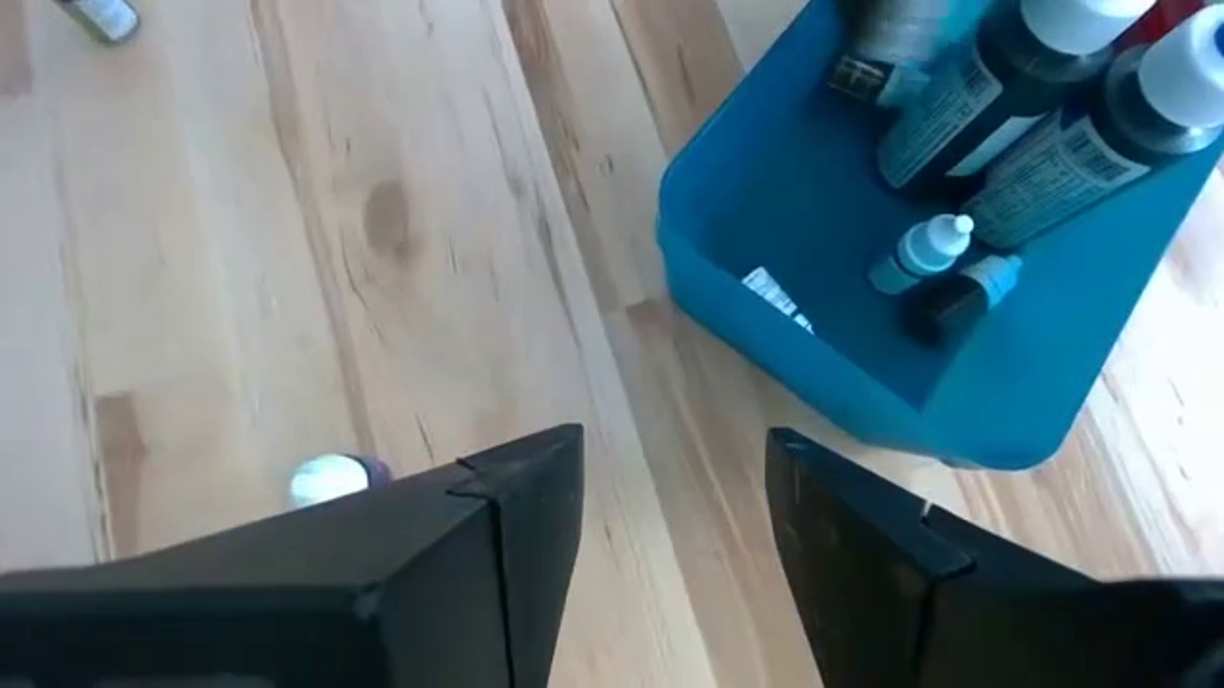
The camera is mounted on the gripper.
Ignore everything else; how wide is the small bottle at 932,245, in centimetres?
~1.7 centimetres
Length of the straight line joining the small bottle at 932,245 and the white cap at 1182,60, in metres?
~0.071 metres
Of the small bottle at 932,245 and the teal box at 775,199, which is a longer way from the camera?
the teal box
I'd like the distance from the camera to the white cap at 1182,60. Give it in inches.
~6.0 inches
